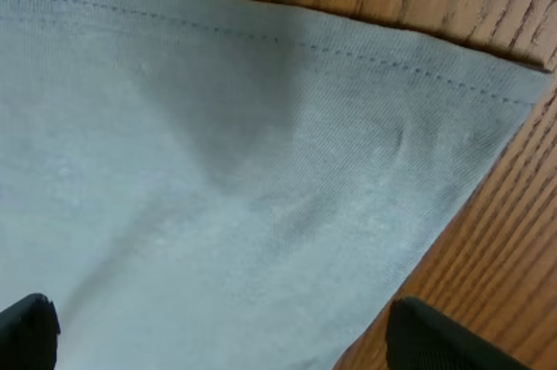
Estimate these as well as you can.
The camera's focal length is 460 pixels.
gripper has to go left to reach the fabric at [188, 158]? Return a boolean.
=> true
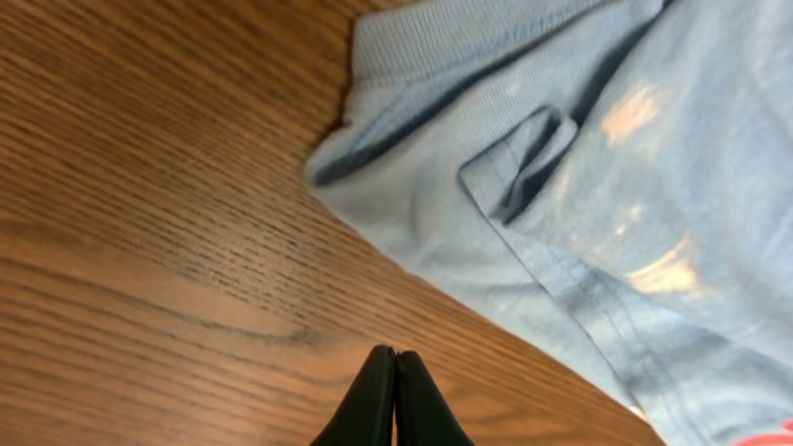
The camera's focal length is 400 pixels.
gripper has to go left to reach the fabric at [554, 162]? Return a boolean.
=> false
